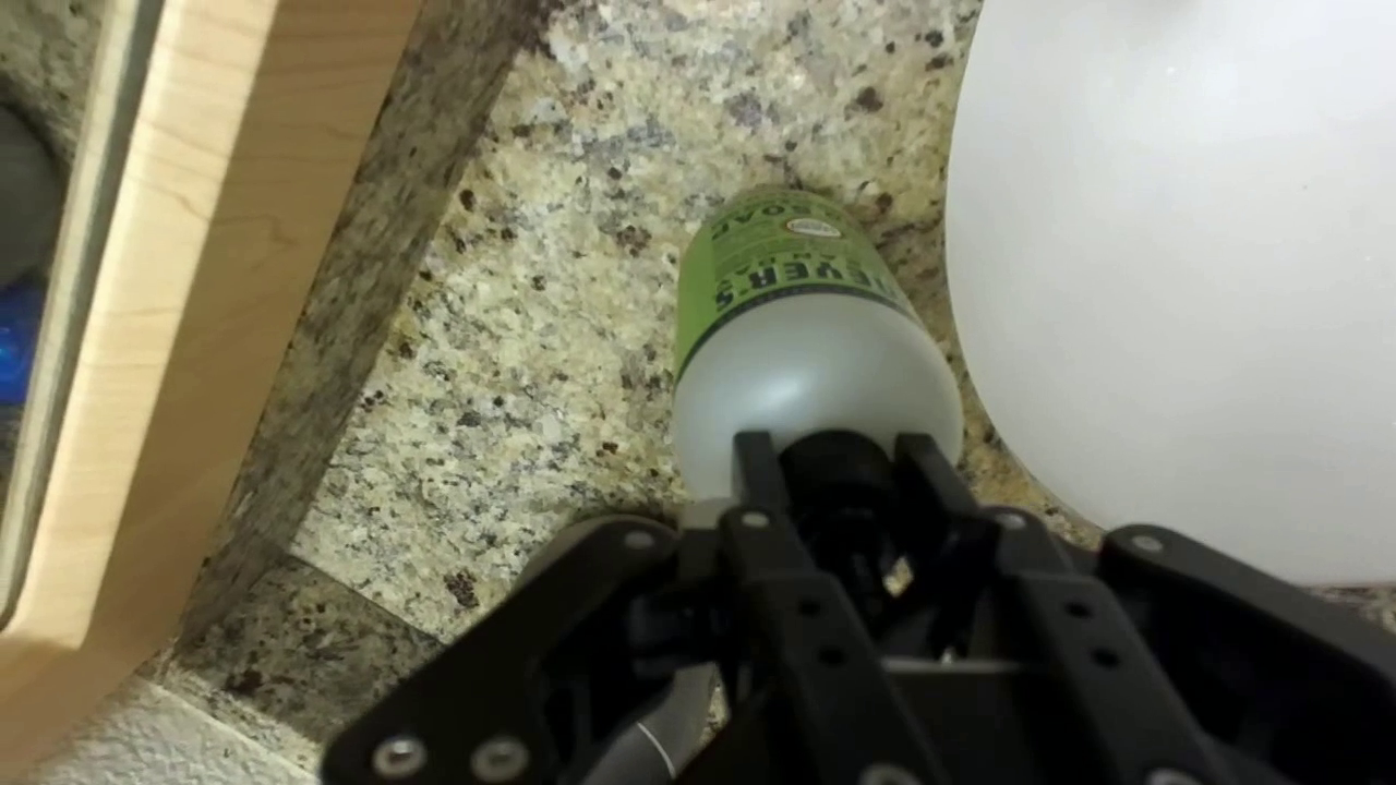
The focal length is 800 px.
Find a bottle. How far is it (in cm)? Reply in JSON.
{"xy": [807, 359], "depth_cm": 16.7}
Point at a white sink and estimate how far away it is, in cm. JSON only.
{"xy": [1179, 273], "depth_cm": 27.2}
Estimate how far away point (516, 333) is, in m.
0.32
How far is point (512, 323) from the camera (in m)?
0.32
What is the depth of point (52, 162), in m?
0.33
